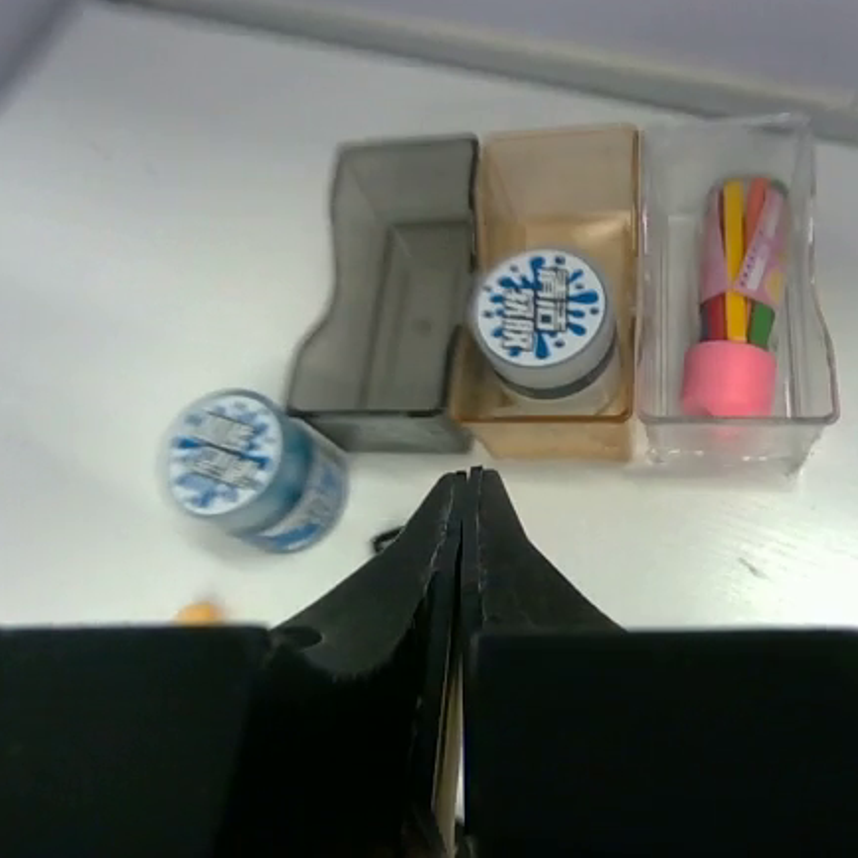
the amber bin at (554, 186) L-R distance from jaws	Right by 3.8 cm
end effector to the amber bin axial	28.1 cm
